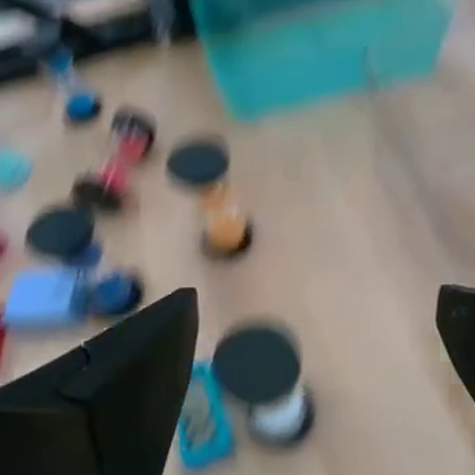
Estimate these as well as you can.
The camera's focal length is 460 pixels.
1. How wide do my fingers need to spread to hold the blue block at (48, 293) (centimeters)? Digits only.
6.1
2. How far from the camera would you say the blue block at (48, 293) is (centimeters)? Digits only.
36.4
